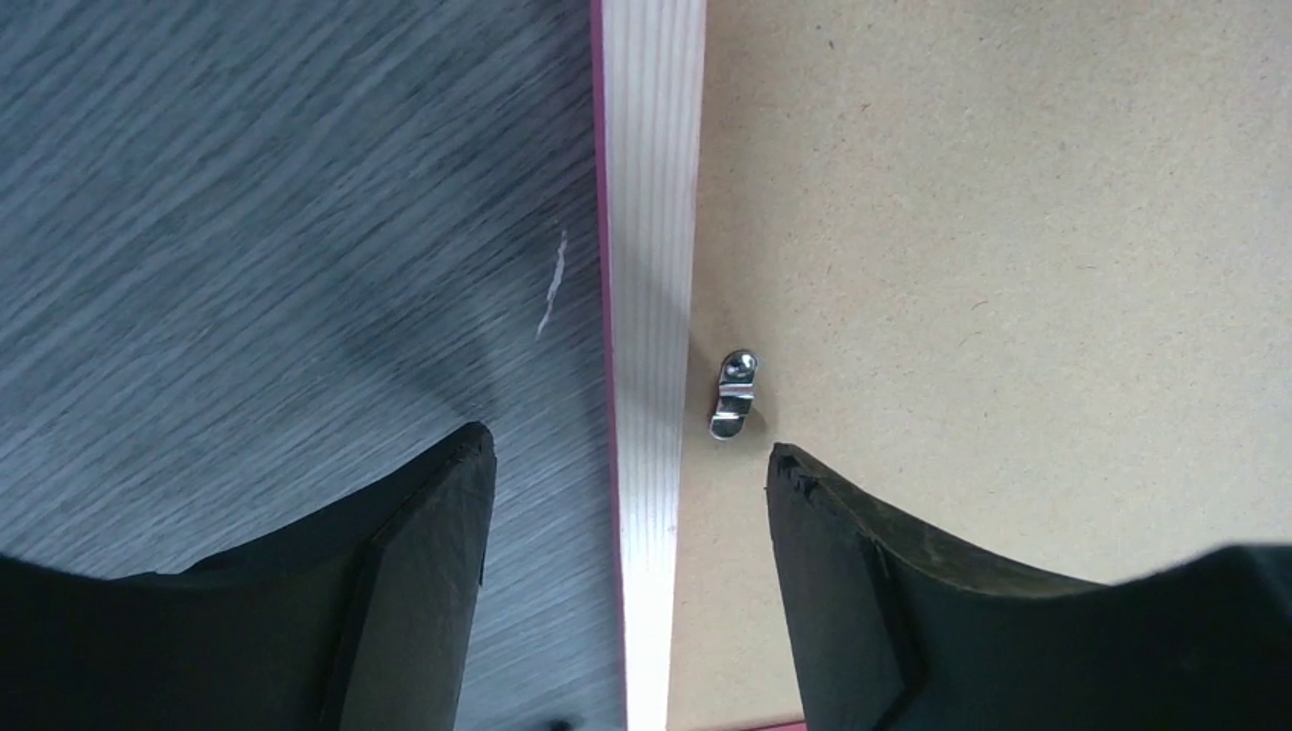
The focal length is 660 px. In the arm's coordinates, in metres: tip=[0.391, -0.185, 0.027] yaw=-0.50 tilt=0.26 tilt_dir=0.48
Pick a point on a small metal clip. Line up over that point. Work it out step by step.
Small metal clip: at (738, 372)
Spot straight below the gripper: (632, 447)
Offset right in the image ≈ 0.025 m
Offset up in the image ≈ 0.014 m
Image right, in the arm's axes = (cos(yaw), sin(yaw)) = (cos(-0.50), sin(-0.50)) = (0.878, -0.479)
Image up, in the arm's axes = (-sin(yaw), cos(yaw)) = (0.479, 0.878)
Move = offset right * image right + offset up * image up = 0.025 * (0.878, -0.479) + 0.014 * (0.479, 0.878) = (0.029, 0.000) m
New position = tip + move = (0.391, -0.185) + (0.029, 0.000) = (0.420, -0.185) m
Distance to move = sqrt(0.029^2 + 0.000^2) = 0.029 m
Lined up to begin with (within 0.02 m)? 0.029 >= 0.02, so no
